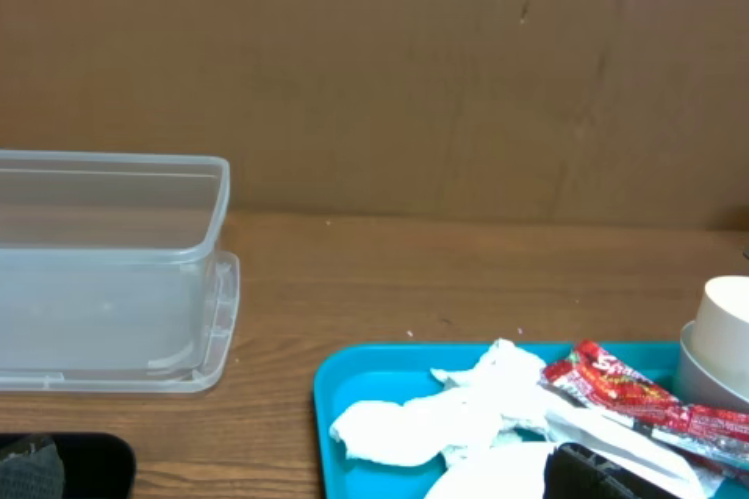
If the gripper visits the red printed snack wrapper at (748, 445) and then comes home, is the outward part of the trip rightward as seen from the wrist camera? Yes.
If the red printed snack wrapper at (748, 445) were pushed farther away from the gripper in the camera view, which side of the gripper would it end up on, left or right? Right.
